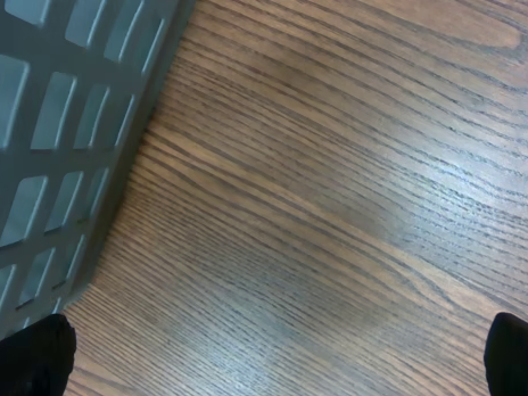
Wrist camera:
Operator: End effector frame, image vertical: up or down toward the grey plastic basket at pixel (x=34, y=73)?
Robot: up
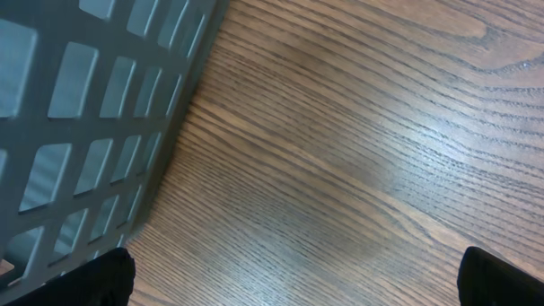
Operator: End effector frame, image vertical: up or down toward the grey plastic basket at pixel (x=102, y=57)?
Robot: up
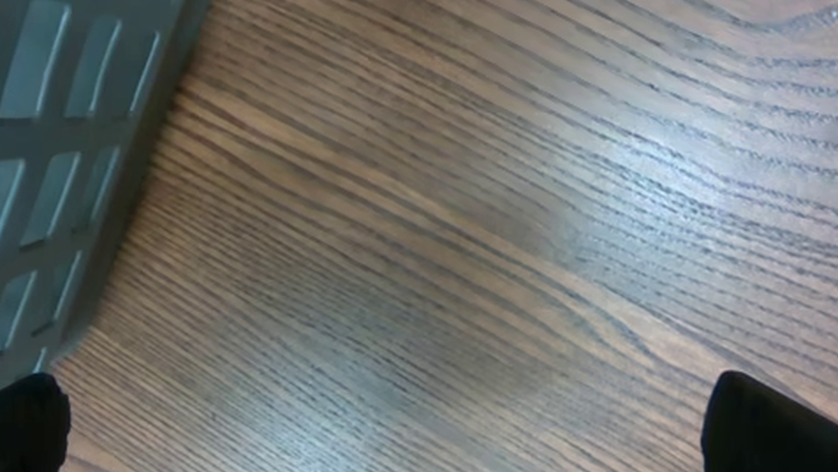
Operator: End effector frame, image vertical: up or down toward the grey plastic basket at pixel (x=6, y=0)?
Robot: up
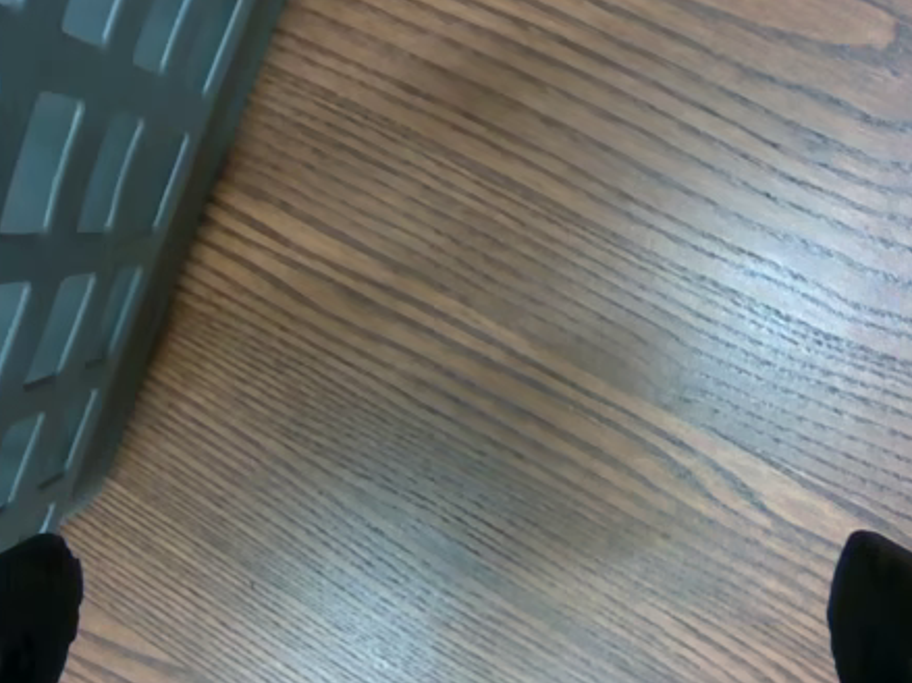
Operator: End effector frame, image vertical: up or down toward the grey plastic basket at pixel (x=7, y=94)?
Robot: up
